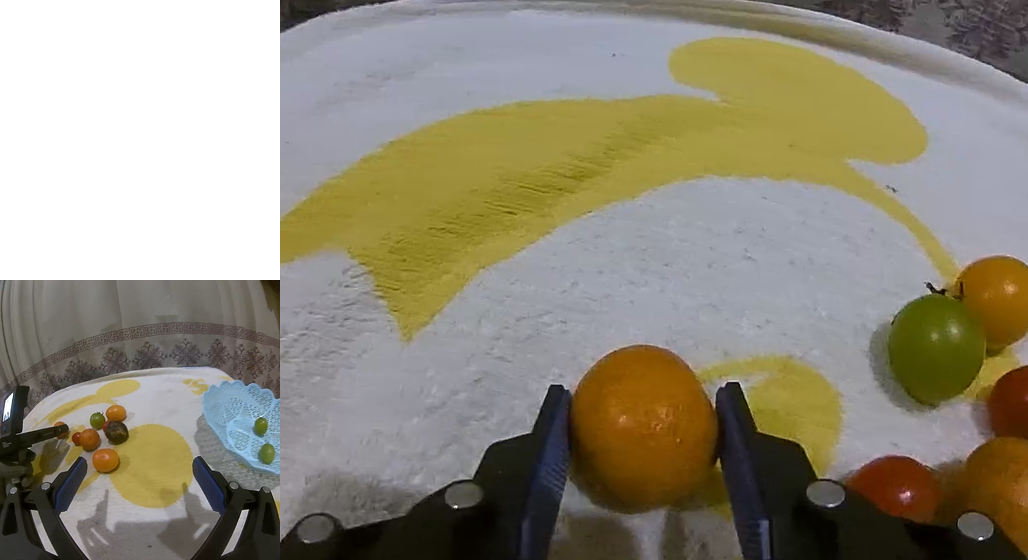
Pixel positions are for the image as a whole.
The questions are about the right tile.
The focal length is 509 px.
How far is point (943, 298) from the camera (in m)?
0.143
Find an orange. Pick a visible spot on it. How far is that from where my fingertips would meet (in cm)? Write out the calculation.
Where the fingertips would meet: pixel (642, 401), depth ≈ 13.1 cm
Orange: pixel (644, 427), depth ≈ 10.2 cm
Ahead = object depth - fingertip depth = 10.2 - 13.1 = -2.9 cm
Right of the fingertips ≈ 0.1 cm
Down from the fingertips ≈ -0.2 cm
Straight-line distance = sqrt(ahead^2 + right^2 + down^2) = sqrt((-2.9)^2 + 0.1^2 + (-0.2)^2) = 2.9 cm
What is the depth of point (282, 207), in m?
0.157
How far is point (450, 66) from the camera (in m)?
0.230
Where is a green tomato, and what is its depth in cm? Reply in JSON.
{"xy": [934, 348], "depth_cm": 13.4}
